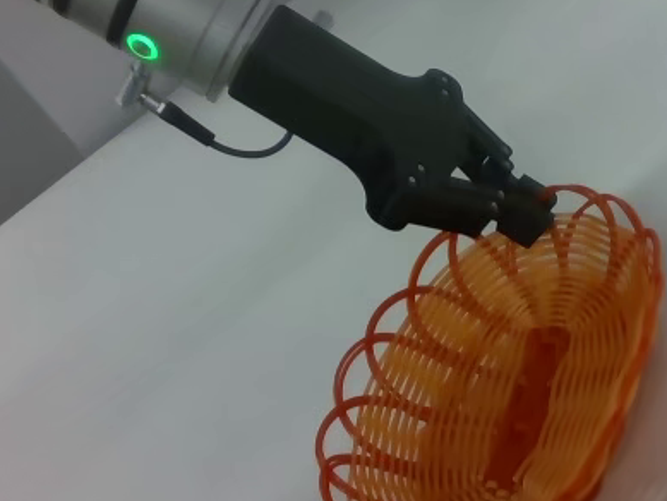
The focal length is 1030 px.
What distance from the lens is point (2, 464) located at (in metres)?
0.606

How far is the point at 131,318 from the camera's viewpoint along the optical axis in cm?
64.7

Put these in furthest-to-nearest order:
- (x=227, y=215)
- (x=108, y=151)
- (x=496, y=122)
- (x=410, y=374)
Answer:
(x=108, y=151)
(x=227, y=215)
(x=496, y=122)
(x=410, y=374)

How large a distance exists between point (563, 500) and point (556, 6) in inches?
14.83

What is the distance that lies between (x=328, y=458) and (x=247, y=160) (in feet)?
1.039

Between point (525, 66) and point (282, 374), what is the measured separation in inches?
9.39

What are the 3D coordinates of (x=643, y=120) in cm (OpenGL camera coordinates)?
(15.6, 6.5, -51.2)

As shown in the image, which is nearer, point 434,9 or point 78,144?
point 434,9

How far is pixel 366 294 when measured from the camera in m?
0.535

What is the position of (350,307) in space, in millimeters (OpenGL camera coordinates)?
(9, -29, -533)

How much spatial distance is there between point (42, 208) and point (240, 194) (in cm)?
23.4

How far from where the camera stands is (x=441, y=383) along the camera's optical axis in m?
0.442

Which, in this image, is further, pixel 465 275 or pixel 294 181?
pixel 294 181

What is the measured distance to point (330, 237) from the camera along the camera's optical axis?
1.944ft

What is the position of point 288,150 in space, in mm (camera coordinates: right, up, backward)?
(-30, 67, -697)

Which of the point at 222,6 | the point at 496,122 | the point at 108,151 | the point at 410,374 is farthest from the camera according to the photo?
the point at 108,151

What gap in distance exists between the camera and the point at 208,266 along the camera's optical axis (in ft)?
2.106

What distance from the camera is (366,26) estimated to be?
2.547ft

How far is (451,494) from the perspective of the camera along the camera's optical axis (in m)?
0.406

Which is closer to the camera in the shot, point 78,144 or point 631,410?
point 631,410

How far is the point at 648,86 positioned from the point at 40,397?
0.393 meters

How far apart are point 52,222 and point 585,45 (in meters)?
0.438

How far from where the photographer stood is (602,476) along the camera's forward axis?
0.375m
